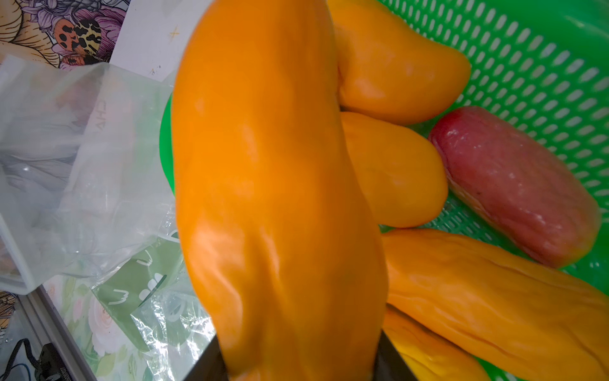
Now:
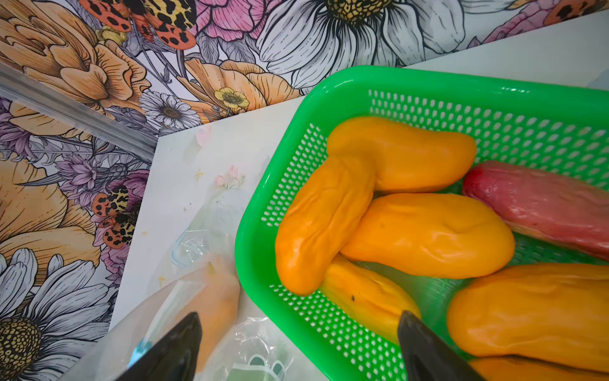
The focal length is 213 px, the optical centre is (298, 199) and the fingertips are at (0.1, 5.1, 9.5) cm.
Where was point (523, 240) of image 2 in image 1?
[454, 205]
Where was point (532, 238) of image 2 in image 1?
[471, 209]
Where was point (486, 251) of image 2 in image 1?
[407, 202]
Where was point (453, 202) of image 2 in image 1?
[401, 138]
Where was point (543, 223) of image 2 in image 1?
[487, 195]
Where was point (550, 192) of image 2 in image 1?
[515, 161]
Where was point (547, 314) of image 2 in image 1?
[430, 279]
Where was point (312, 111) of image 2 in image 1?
out of view
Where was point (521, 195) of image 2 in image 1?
[484, 155]
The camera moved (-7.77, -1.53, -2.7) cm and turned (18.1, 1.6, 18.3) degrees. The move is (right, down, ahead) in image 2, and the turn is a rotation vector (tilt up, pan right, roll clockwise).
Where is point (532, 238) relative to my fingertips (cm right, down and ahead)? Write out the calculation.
In image 1: (471, 209)
Lens distortion: small
With the camera's turn undone = (471, 209) rotated by (-18.1, -1.6, -18.3) degrees = (470, 221)
Shift in x = 470 - 532 = -62 px
Pixels from centre = 470 - 298 = 172 px
Depth = (focal length * move right - pixels from centre * move ahead) / shift = (213 * (-7.77) - 172 * (-2.7)) / (-62) = (-1655.01 - (-464.4)) / (-62) = -1190.61 / (-62) = 19.2 cm
Right of the camera ≈ 21.2 cm
Down from the camera ≈ 3.3 cm
Offset = (right, down, depth) - fingertips = (21.2, 3.3, 19.2) - (0.1, 5.1, 9.5) = (21.1, -1.8, 9.7) cm
Between the fingers? no
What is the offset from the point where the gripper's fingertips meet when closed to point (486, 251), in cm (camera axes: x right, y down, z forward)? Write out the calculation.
In image 1: (407, 202)
Lens distortion: small
With the camera's turn undone = (407, 202) rotated by (-18.1, -1.6, -18.3) degrees = (409, 235)
Shift in x = 409 - 486 = -77 px
Pixels from centre = 409 - 298 = 111 px
Depth = (focal length * move right - pixels from centre * move ahead) / shift = (213 * (-7.77) - 111 * (-2.7)) / (-77) = (-1655.01 - (-299.7)) / (-77) = -1355.31 / (-77) = 17.6 cm
Right of the camera ≈ 15.5 cm
Down from the camera ≈ 4.0 cm
Offset = (right, down, depth) - fingertips = (15.5, 4.0, 17.6) - (0.1, 5.1, 9.5) = (15.4, -1.1, 8.1) cm
Between the fingers? no
